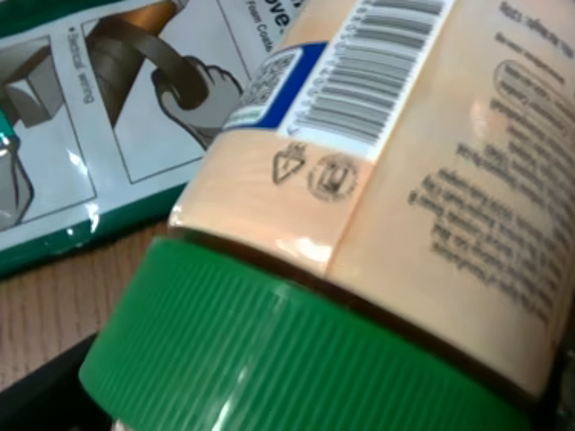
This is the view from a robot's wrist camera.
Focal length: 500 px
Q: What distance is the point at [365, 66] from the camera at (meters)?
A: 0.070 m
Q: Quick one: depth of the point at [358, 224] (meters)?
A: 0.061 m
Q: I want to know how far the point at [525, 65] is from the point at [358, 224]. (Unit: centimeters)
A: 3.3 cm
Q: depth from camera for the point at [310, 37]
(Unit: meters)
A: 0.077 m
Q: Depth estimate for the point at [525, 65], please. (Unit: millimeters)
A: 67 mm
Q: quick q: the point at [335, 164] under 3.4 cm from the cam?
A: no
